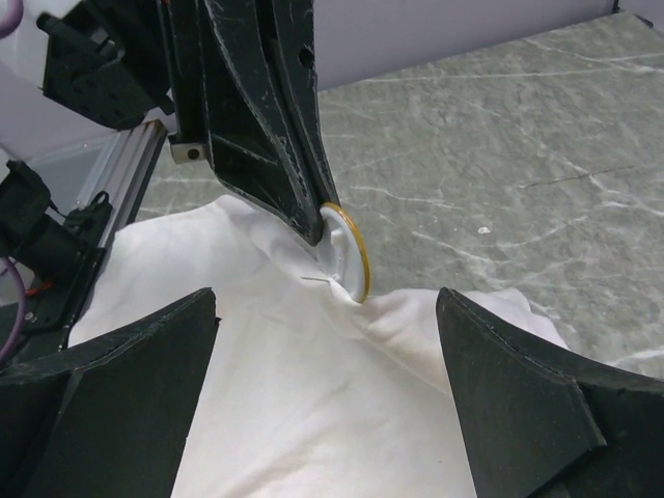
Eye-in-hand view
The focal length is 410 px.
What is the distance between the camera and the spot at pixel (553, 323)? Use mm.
323 mm
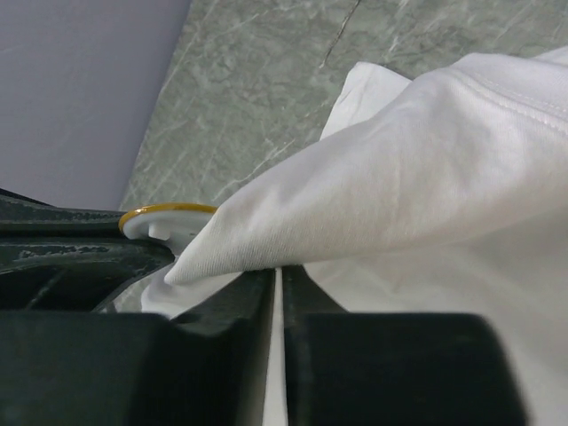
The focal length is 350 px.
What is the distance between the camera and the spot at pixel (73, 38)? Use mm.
441 mm
